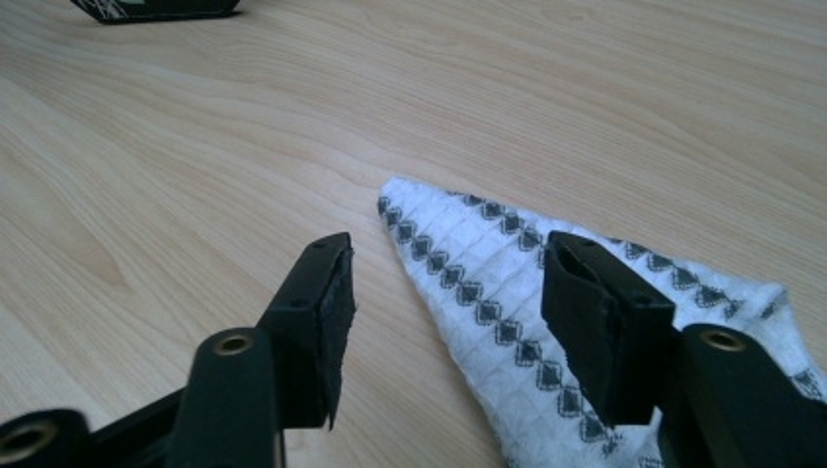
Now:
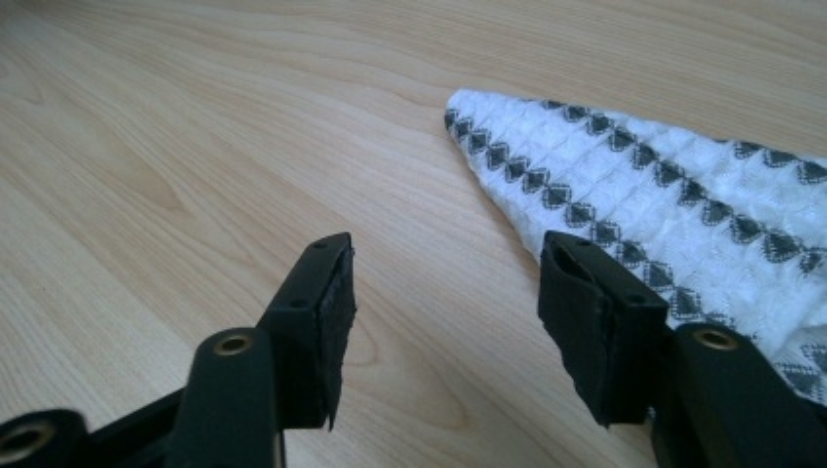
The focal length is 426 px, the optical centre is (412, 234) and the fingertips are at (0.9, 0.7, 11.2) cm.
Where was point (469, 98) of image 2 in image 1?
[399, 188]
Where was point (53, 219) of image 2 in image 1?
out of view
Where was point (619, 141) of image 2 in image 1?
[527, 241]
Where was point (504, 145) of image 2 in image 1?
[427, 238]
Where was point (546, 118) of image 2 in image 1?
[466, 215]
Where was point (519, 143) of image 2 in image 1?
[440, 238]
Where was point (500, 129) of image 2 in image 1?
[424, 223]
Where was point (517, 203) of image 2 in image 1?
[435, 297]
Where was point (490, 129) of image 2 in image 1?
[416, 222]
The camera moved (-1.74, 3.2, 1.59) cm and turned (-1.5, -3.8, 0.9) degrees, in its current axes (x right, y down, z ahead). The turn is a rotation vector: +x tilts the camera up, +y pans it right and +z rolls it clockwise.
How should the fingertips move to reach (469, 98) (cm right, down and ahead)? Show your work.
Match in image 1: (399, 188)
Lens distortion: small
With the camera's turn undone = (399, 188) rotated by (1.5, 3.8, -0.9) degrees = (426, 177)
Shift in y = 177 - 98 = 79 px
Pixels from centre = 177 - 234 = -57 px
Depth = (focal length × move down - pixels from centre × move ahead) / shift = (426 × 3.2 - (-57) × 1.59) / 79 = (1363.2 - (-90.63)) / 79 = 1453.83 / 79 = 18.4 cm
Right of the camera = (x - centre x) × depth / focal length = (469 - 412) × 18.4 / 426 = 2.5 cm
Down from the camera = (y - centre y) × depth / focal length = (98 - 234) × 18.4 / 426 = -5.9 cm
From the fingertips = (right, down, depth) - fingertips = (2.5, -5.9, 18.4) - (0.9, 0.7, 11.2) = (1.6, -6.6, 7.2) cm
Between the fingers? no
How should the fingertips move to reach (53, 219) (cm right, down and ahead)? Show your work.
Match in image 1: out of view, so can't triangulate
Depth ≈ 20.2 cm
Right of the camera ≈ -17.2 cm
Down from the camera ≈ -0.7 cm
From the fingertips = (right, down, depth) - fingertips = (-17.2, -0.7, 20.2) - (0.9, 0.7, 11.2) = (-18.1, -1.4, 9.0) cm
Between the fingers? no
